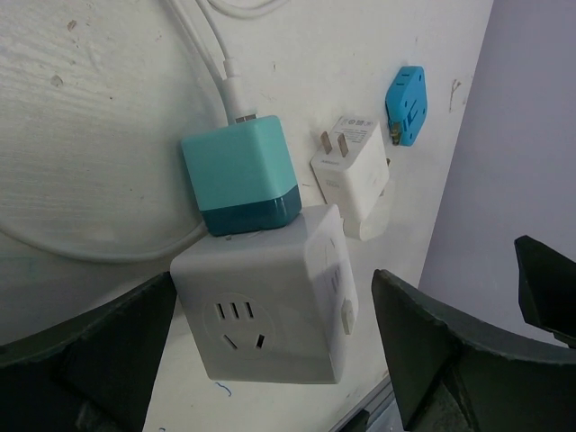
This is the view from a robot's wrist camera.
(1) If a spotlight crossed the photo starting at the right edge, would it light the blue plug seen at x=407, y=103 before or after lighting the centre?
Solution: before
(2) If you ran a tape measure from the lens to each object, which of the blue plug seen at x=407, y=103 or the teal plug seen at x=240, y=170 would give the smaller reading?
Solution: the teal plug
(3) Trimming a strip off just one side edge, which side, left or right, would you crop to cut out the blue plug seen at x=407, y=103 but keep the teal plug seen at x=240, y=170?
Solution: right
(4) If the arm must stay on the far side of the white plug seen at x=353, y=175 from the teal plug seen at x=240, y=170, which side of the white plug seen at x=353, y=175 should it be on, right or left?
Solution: right
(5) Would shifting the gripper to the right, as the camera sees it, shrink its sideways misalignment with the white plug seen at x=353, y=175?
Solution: yes
